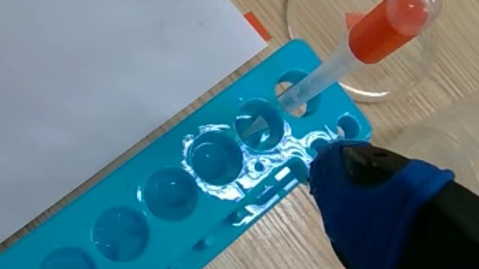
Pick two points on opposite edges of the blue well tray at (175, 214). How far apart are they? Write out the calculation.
True size ≈ 5.8 cm
Endpoints: (131, 158), (210, 258)
Size in pixels = sqrt((210 - 131)^2 + (258 - 158)^2) = 127 px
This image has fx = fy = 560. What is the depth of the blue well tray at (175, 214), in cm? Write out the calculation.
Depth = focal length * true size / size in pixels = 560 * 5.8 / 127 = 25.6 cm
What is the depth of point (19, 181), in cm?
25.4
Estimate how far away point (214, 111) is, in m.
0.26
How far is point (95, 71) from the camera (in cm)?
27.7
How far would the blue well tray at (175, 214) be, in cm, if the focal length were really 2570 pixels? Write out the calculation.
Depth = focal length * true size / size in pixels = 2570 * 5.8 / 127 = 117.4 cm
